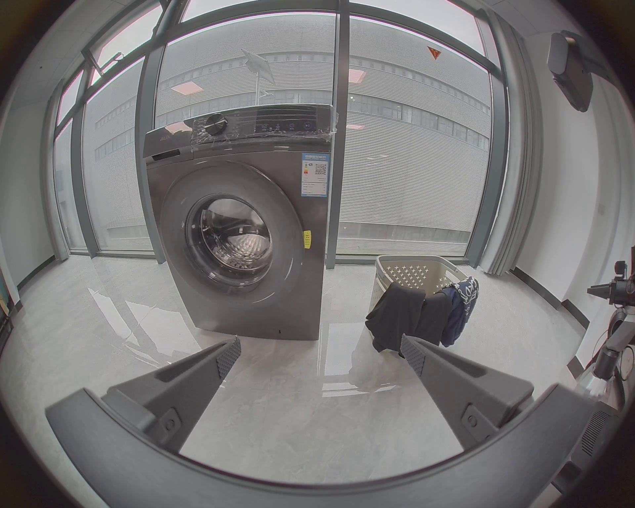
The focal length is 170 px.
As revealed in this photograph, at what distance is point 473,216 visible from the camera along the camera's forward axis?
1.289 m

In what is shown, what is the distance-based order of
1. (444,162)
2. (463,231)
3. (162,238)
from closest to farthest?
1. (162,238)
2. (444,162)
3. (463,231)

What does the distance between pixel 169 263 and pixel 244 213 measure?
0.378 m

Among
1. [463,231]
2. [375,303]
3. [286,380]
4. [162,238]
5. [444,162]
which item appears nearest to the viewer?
[162,238]

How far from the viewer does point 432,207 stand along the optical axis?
1247mm

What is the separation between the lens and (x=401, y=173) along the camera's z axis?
1.122 metres

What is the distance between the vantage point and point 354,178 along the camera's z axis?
3.728ft

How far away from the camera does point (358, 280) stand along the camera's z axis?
1154 millimetres

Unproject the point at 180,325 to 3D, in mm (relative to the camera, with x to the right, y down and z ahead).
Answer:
(-693, 363, 693)

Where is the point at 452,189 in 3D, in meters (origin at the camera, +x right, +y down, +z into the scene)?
(1.148, -0.549, 1.176)

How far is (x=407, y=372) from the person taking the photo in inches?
21.90

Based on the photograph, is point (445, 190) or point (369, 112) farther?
point (445, 190)

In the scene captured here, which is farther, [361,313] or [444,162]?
[444,162]

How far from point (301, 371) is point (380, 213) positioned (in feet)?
3.790

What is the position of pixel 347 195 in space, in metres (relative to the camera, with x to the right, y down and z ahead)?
(0.218, -0.416, 1.191)

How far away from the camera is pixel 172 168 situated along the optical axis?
1.241ft

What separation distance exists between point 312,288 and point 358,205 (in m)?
0.873

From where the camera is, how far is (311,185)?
0.421 meters

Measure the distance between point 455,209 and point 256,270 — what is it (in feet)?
5.470

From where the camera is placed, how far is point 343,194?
1187 millimetres

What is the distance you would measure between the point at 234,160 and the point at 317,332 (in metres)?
0.665

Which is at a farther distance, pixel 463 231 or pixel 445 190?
pixel 463 231

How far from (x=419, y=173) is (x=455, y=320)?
1091mm
